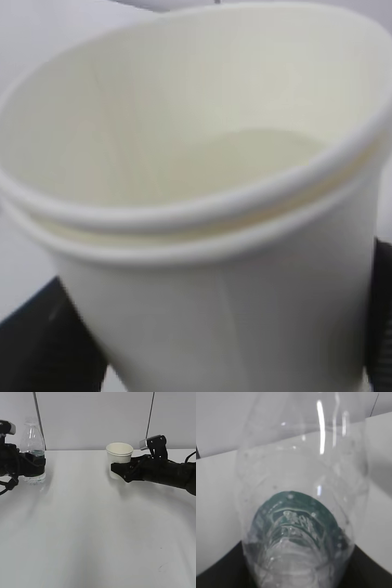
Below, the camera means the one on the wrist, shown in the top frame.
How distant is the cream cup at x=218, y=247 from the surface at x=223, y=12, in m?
0.066
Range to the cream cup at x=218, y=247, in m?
0.068
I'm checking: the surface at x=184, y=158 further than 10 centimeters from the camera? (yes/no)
Yes
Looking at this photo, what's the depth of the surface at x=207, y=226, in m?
0.068
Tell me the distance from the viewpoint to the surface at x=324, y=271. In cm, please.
8.1
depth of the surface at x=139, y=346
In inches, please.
3.5
